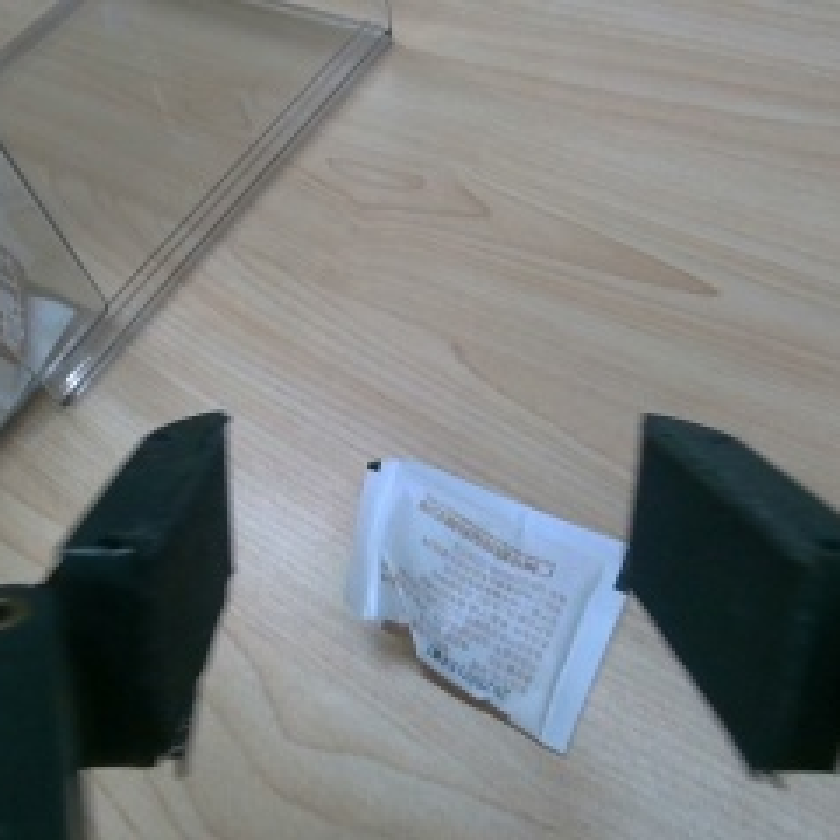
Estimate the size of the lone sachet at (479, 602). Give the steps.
Real size ≈ 6.2 cm
Opposite edges: (356, 555), (604, 651)
Size in the image = √((604 − 356)² + (651 − 555)²) = 266 px
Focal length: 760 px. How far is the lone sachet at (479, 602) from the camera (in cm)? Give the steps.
Depth = focal length × real size / size in the image = 760 × 6.2 / 266 = 17.7 cm
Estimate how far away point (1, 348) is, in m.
0.206
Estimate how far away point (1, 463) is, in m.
0.219
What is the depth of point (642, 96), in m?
0.256
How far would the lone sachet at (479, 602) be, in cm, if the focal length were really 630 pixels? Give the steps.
Depth = focal length × real size / size in the image = 630 × 6.2 / 266 = 14.7 cm
